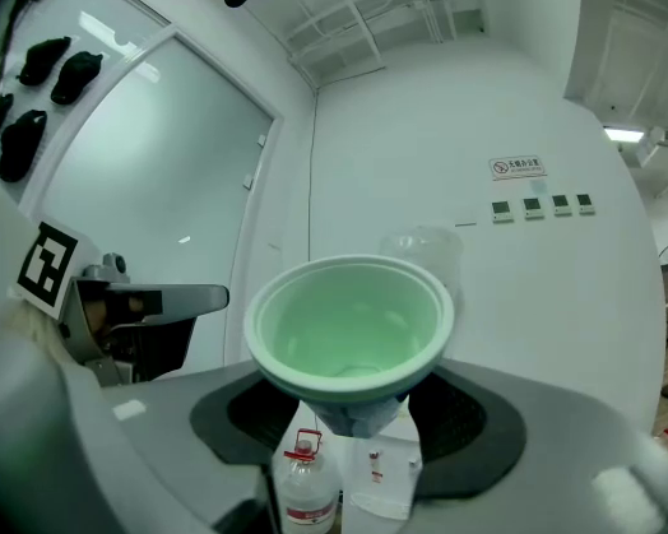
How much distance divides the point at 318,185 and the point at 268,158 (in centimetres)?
37.8

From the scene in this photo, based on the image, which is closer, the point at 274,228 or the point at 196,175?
the point at 196,175

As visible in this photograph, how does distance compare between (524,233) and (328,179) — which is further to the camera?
(328,179)

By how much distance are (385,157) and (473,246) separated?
2.190 ft

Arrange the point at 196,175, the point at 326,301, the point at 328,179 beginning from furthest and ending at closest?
the point at 328,179, the point at 196,175, the point at 326,301

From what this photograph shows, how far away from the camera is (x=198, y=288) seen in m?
0.16

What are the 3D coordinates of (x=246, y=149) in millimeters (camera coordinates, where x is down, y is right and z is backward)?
(-711, -550, -1026)

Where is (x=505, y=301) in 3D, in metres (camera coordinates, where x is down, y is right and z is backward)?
(0.135, 0.625, -0.547)

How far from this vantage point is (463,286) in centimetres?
64.1

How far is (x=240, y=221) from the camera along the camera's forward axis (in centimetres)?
100.6

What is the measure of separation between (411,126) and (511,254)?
87.9cm

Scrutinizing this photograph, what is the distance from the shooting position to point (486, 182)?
25.55 inches

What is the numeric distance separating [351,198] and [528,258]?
34.37 inches

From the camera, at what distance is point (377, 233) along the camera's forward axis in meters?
0.88

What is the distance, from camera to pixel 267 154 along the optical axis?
1.11 m

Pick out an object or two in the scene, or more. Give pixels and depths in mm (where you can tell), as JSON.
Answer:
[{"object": "dispenser", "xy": [379, 488]}, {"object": "cup", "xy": [351, 323], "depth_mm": 100}]

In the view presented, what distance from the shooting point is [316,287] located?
0.10 meters

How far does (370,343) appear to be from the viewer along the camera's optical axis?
99 millimetres
